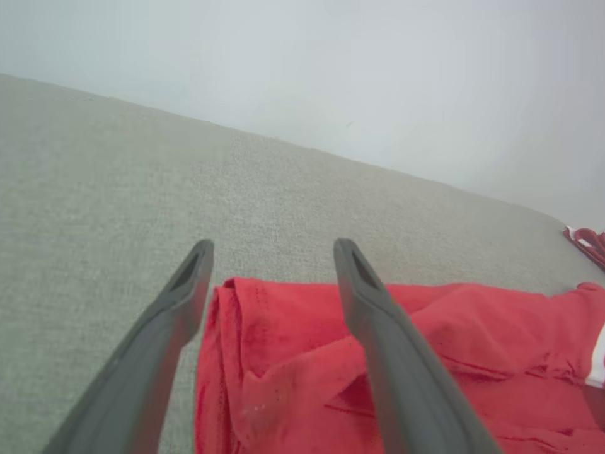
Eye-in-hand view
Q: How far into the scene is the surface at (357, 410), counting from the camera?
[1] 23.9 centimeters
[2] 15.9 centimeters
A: [2]
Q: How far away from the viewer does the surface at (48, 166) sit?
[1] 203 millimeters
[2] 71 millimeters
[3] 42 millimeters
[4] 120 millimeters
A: [1]
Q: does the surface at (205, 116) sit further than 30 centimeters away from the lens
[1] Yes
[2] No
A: [1]
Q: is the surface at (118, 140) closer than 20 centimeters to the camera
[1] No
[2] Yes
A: [1]
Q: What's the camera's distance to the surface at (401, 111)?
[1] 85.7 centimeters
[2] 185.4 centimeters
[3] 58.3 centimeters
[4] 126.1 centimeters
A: [3]
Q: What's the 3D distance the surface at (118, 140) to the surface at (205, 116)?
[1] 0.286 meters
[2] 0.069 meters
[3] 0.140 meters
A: [1]
